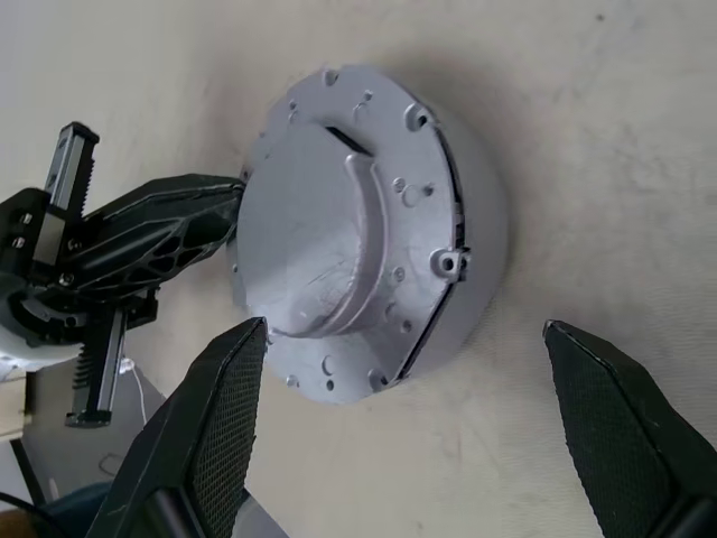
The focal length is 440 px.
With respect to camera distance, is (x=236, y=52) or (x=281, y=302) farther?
(x=236, y=52)

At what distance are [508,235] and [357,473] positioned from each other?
0.104 meters

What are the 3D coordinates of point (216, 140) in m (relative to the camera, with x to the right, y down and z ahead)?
(-0.070, -0.066, 0.227)

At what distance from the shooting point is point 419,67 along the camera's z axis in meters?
0.144

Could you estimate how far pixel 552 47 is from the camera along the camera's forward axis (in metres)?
0.117

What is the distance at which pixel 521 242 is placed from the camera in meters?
0.122

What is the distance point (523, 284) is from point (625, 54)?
6.1 centimetres

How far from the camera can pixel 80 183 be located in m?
0.173

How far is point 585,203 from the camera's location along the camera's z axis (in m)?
0.112

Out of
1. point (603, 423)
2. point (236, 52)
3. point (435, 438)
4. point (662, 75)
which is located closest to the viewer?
point (603, 423)

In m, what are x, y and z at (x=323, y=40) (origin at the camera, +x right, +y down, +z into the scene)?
(-0.012, -0.090, 0.176)

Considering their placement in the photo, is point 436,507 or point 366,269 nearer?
point 366,269

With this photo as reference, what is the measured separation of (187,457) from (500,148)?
0.109 m

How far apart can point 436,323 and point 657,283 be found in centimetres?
5.3

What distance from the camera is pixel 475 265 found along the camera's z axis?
0.337ft

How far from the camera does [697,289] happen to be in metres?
0.098

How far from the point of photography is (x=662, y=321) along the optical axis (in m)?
0.102

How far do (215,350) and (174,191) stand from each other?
0.082 metres

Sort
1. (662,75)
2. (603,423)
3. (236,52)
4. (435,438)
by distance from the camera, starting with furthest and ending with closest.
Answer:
(236,52), (435,438), (662,75), (603,423)

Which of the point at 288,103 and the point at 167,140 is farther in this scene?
the point at 167,140

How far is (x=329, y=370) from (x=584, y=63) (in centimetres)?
10.3

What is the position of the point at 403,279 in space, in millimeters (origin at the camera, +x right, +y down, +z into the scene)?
(12, 3, 103)

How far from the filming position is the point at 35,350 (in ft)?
0.572
